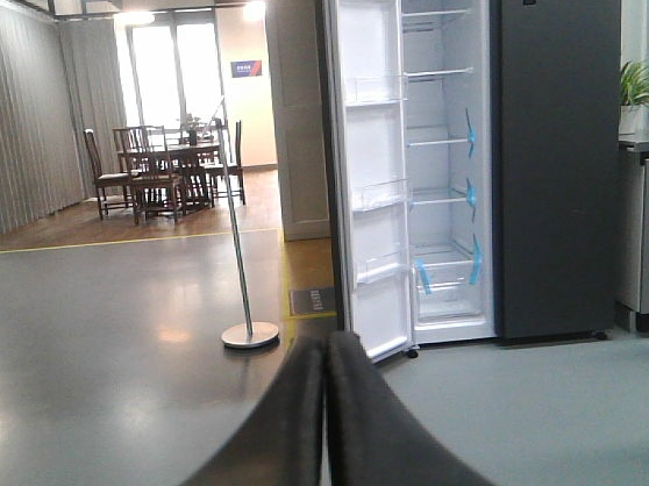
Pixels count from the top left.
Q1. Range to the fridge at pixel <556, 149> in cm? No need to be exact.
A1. The distance from the camera to the fridge at pixel <556, 149> is 227 centimeters.

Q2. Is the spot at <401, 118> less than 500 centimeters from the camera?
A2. Yes.

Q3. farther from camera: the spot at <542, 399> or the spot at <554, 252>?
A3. Between the spot at <554, 252> and the spot at <542, 399>, the one that lies farther from the camera is the spot at <554, 252>.

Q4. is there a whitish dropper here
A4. No.

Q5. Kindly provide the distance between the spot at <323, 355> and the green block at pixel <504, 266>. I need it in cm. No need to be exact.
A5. I can't find the green block in this picture.

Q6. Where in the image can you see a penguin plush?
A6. I can't spot any penguin plush.

